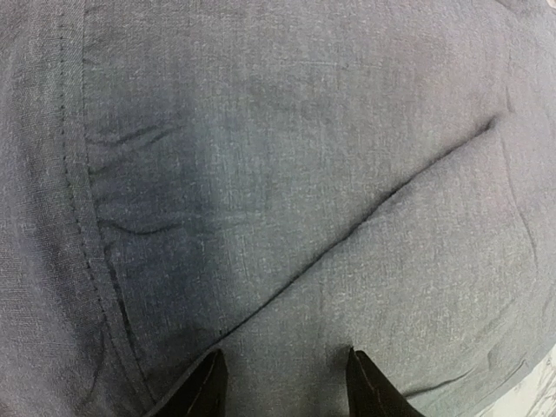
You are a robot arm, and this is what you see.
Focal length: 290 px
Along the gripper's forward direction, how far do the fingertips have left to the grey cloth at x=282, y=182?
(A) 59 mm
(B) 30 mm
(C) 15 mm
B
The gripper should point straight at the grey cloth. How far must it move in each in-plane direction?
(A) left by 1 mm / up by 56 mm
(B) left by 1 mm / down by 56 mm
A
